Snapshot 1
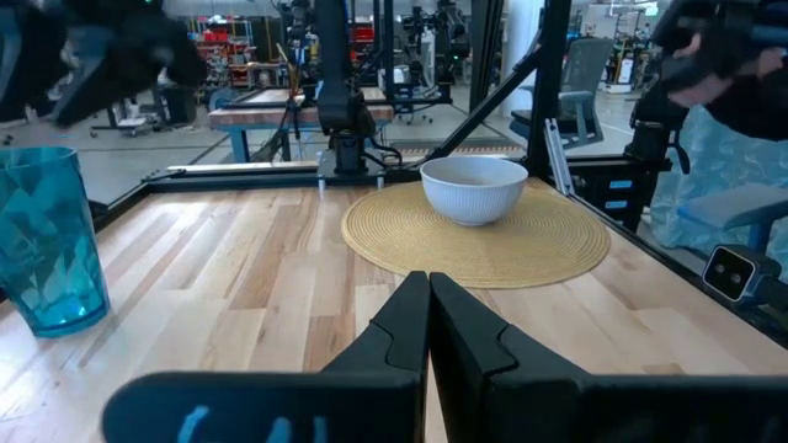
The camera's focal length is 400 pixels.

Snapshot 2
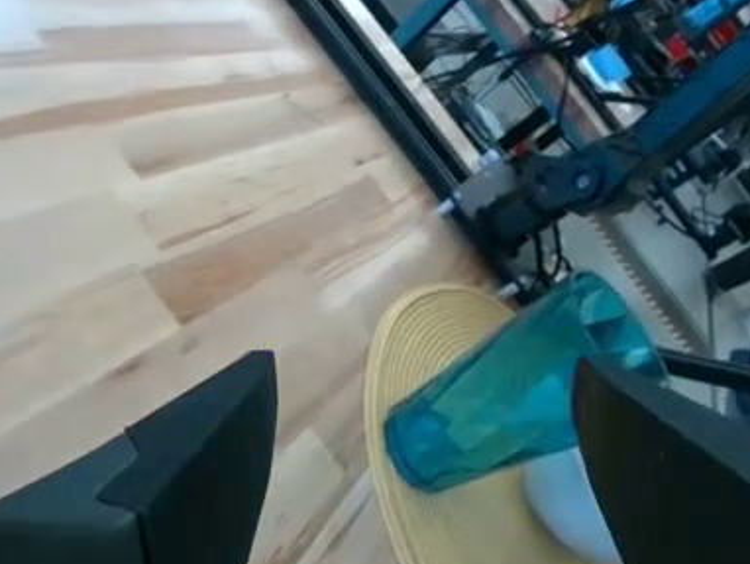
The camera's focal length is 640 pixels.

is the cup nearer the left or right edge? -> Right
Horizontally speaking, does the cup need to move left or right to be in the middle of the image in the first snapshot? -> Right
